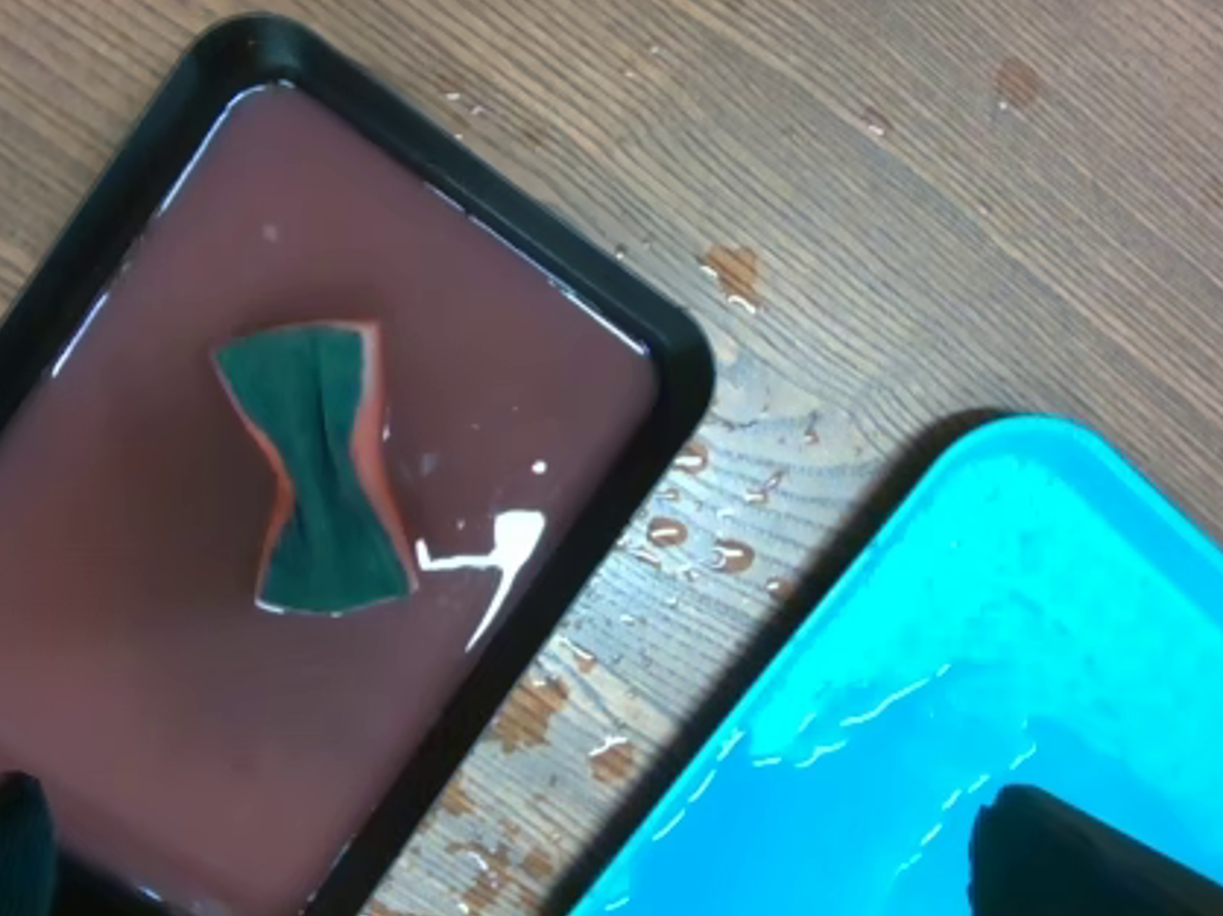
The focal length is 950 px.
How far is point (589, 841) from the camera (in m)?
0.350
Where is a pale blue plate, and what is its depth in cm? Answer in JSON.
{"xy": [1043, 645], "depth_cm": 36.6}
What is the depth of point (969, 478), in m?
0.355
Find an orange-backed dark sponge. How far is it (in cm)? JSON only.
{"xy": [299, 373], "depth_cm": 29.1}
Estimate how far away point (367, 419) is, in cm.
30.9
